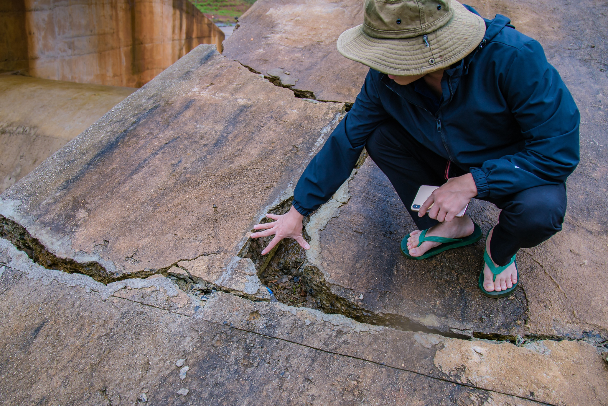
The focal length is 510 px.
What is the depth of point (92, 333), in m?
1.349
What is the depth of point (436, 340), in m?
1.294
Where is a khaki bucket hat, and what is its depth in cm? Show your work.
Position in the image: (412, 24)
Endpoints: (339, 36), (480, 17)
Span in the image = sqrt((480 - 339)^2 + (36 - 17)^2) = 142 px
Actual span ≈ 30.5 cm
Distance from the camera = focal length * actual span / span in the image = 510 * 30.5 / 142 = 109.5 cm
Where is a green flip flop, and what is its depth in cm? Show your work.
Position in the image: (443, 241)
Endpoints: (399, 249), (482, 235)
Span in the image = sqrt((482 - 399)^2 + (249 - 235)^2) = 84 px
Actual span ≈ 24.3 cm
Distance from the camera = focal length * actual span / span in the image = 510 * 24.3 / 84 = 147.5 cm
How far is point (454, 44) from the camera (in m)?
1.089
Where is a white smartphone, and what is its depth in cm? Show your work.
Position in the image: (425, 197)
Endpoints: (415, 196), (466, 209)
Span in the image = sqrt((466 - 415)^2 + (209 - 196)^2) = 53 px
Actual span ≈ 14.4 cm
Distance from the camera = focal length * actual span / span in the image = 510 * 14.4 / 53 = 138.6 cm
